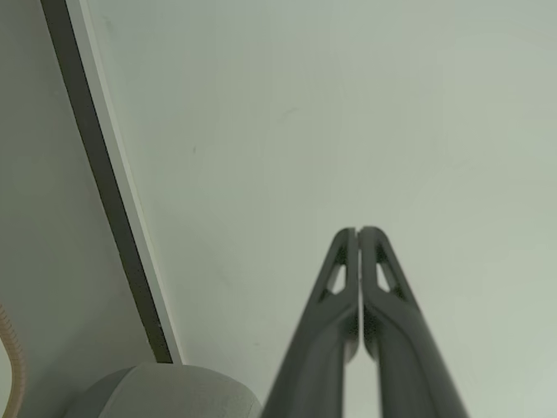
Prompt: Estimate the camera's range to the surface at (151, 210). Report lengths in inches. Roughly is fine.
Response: roughly 32 in

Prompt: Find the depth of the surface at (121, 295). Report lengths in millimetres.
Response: roughly 886 mm

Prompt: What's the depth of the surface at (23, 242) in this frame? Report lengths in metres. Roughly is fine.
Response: roughly 0.66 m

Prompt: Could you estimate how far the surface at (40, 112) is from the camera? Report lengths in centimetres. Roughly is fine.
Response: roughly 68 cm

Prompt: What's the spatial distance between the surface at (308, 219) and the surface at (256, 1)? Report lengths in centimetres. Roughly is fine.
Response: roughly 37 cm

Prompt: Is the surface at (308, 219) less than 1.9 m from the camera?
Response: yes

